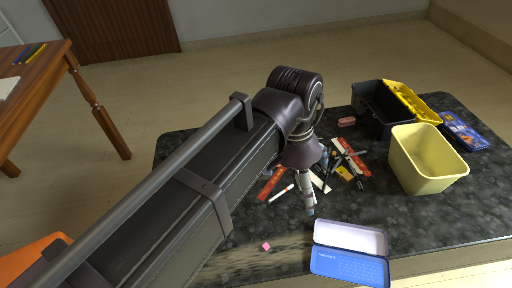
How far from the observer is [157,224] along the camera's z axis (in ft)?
0.769

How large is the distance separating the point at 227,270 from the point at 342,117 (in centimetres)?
79.3

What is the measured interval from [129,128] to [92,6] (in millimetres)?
1234

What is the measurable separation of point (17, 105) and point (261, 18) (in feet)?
7.227

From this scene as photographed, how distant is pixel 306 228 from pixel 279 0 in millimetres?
2311

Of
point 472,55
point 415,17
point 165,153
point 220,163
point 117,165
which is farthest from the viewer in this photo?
point 415,17

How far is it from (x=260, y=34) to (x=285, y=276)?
2.441 metres

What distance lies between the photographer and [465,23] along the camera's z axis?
2354 mm

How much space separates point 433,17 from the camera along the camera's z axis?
270.5cm

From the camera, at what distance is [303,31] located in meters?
2.751

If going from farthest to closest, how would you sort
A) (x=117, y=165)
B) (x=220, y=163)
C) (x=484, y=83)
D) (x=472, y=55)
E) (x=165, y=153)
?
(x=472, y=55) → (x=484, y=83) → (x=117, y=165) → (x=165, y=153) → (x=220, y=163)

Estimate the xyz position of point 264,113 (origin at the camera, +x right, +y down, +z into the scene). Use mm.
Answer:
(10, -38, 334)

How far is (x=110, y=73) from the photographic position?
252.6 centimetres

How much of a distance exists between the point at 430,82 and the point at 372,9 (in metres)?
1.105

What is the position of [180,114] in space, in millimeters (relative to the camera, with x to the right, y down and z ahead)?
(-559, -219, 2010)

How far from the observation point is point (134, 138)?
1.863 meters

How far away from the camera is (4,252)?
1.344m

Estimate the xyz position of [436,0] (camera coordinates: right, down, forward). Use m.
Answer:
(1.796, -1.428, 2.699)

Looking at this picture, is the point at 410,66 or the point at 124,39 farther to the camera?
the point at 124,39

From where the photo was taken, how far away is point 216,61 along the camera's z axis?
2.528 m

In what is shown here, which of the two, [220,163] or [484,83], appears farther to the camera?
[484,83]

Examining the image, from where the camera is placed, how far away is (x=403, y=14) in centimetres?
277.1

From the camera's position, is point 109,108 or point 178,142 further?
point 109,108
